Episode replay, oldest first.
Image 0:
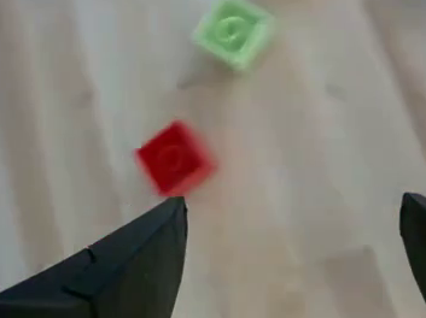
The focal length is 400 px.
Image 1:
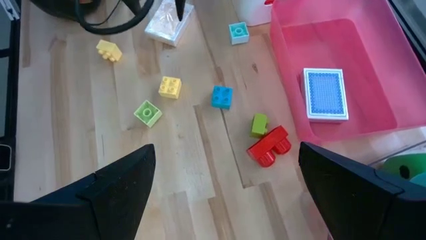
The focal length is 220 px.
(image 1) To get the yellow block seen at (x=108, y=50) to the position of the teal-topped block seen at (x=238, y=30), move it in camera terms 23.8cm right, 4.0cm up and 1.1cm forward.
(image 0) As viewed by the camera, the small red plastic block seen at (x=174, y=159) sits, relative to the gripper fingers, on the left.
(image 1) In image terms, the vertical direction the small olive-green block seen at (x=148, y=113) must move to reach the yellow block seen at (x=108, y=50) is up.
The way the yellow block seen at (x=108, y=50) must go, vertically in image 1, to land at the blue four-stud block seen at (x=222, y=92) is down.
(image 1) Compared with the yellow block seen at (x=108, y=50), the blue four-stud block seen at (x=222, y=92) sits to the right in the photo.
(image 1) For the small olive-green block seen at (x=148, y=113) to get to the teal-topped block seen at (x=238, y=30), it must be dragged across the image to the right.
